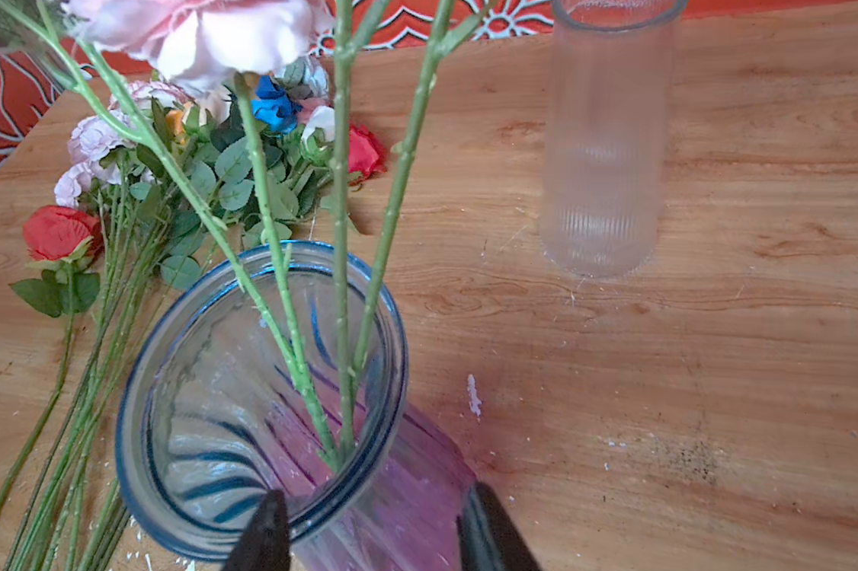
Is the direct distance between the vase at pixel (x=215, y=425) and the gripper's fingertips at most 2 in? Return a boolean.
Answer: False
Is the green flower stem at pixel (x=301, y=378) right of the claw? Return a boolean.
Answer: False
